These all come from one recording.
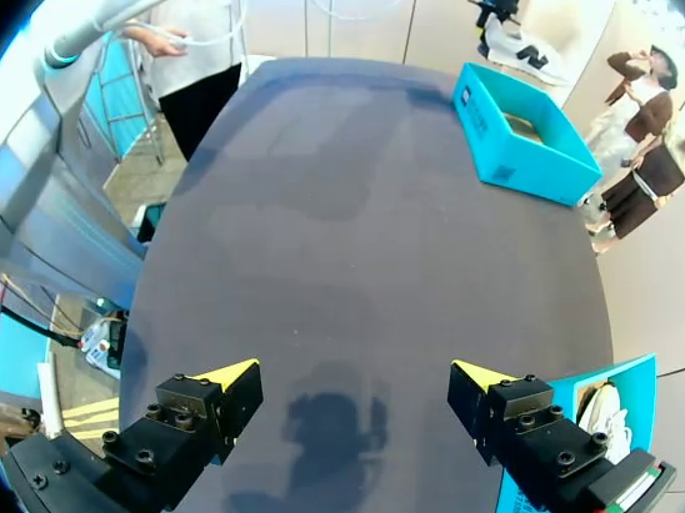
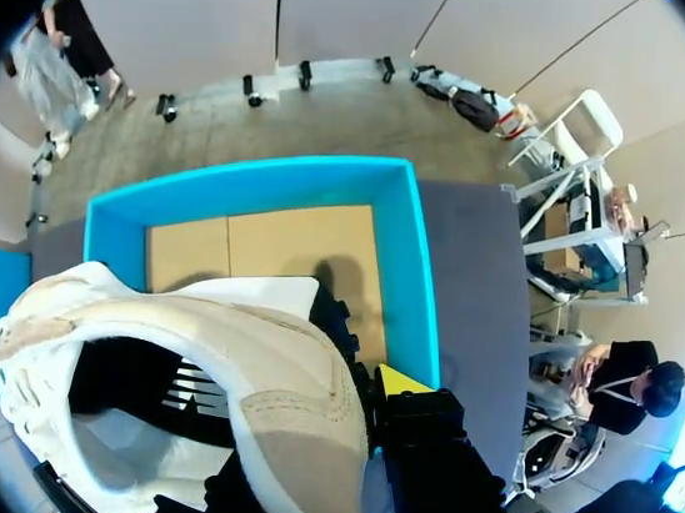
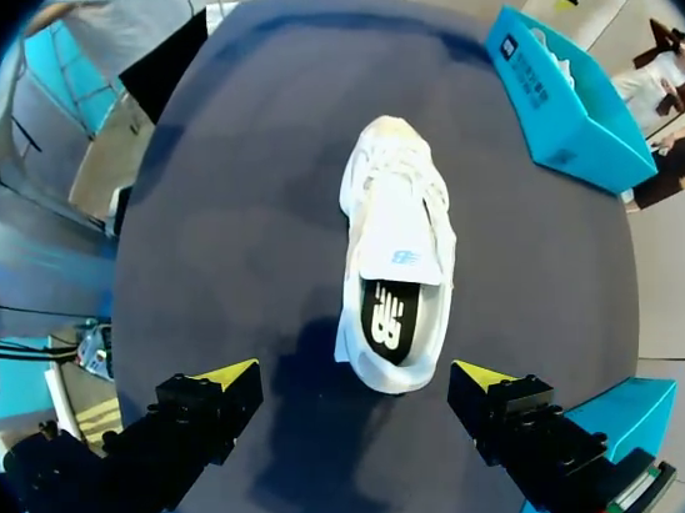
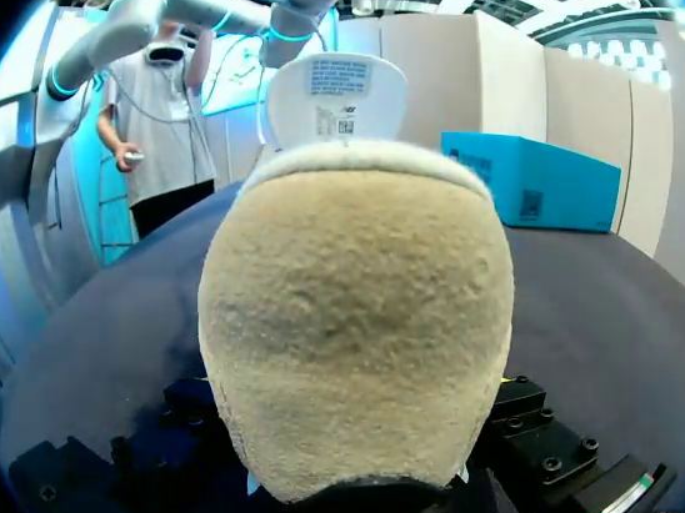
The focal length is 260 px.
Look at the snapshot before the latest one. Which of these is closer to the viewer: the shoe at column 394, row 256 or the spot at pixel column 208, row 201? Going with the shoe at column 394, row 256.
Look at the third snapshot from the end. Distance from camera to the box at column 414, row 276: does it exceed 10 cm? yes
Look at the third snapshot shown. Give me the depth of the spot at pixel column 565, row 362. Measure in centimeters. 26.0 cm or so.
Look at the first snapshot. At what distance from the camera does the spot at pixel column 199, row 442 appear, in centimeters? It's about 5.5 cm away.
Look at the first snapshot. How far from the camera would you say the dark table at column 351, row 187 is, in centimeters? 46.4 cm from the camera.
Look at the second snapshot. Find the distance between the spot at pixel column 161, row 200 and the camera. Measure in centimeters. That's 24.9 cm.
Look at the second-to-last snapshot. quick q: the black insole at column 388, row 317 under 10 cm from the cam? no
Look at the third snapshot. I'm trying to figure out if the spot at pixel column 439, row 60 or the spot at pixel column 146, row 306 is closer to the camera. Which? The spot at pixel column 146, row 306 is nearer the lens.
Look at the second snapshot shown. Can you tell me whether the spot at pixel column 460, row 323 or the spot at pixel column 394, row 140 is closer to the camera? Should be the spot at pixel column 460, row 323.
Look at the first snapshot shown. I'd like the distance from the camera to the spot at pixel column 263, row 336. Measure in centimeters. The depth is 34.7 cm.
